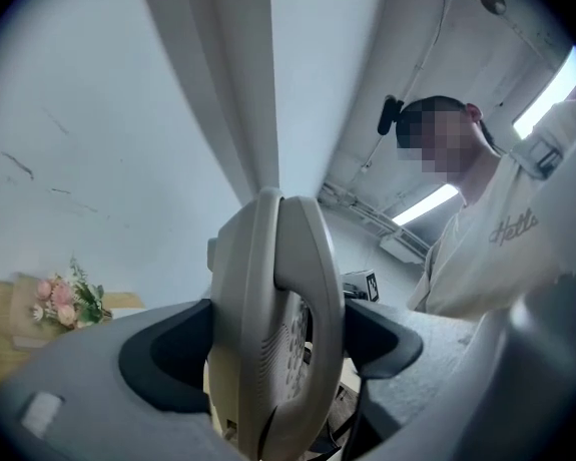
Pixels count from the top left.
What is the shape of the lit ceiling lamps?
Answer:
Long, straight strips
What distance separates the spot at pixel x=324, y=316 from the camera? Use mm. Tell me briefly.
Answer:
Maybe 63 millimeters.
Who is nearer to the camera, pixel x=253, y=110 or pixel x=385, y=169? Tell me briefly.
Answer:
Pixel x=253, y=110 is closer.
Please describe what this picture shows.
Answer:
A pale, curved object with an opening in it stands between two dark pads in the foreground, with a person in a light shirt on the right, flowers on the left, and white walls and a lit ceiling behind.
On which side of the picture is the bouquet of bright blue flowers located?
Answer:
The flowers on the left side are pink and white rather than bright blue.
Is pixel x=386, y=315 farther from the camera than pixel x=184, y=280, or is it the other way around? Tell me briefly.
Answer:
Pixel x=184, y=280 sits farther back.
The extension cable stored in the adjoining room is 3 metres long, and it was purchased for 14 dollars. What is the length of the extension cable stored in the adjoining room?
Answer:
3 metres
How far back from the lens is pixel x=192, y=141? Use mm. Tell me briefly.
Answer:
Looks like 360 millimeters.
